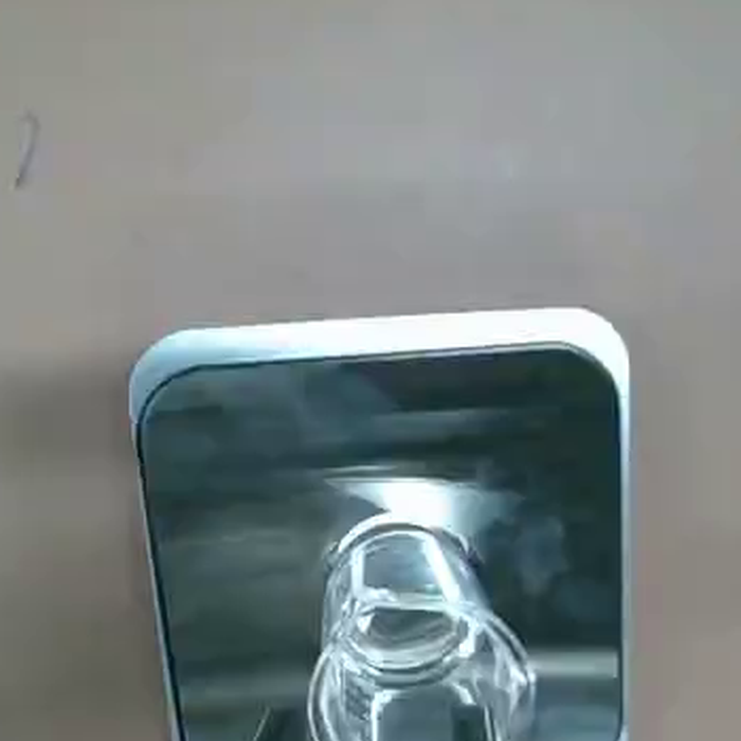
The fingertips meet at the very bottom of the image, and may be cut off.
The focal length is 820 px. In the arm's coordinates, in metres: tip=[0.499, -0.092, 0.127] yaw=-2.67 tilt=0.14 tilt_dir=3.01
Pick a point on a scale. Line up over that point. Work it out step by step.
Scale: pixel (475, 426)
Spot straight below the gripper: (369, 611)
Offset right in the picture ≈ 0.033 m
Offset up in the picture ≈ 0.044 m
Picture right, in the arm's axes = (cos(yaw), sin(yaw)) = (cos(-2.67), sin(-2.67)) = (-0.891, -0.454)
Picture up, in the arm's axes = (-sin(yaw), cos(yaw)) = (0.454, -0.891)
Move = offset right × picture right + offset up × picture up = 0.033 × (-0.891, -0.454) + 0.044 × (0.454, -0.891) = (-0.009, -0.054) m
Target = tip + move = (0.499, -0.092) + (-0.009, -0.054) = (0.490, -0.146) m
Length of the move = √((-0.009)² + (-0.054)²) = 0.055 m
Lined up to begin with (within 0.02 m)? 0.055 ≥ 0.02, so no
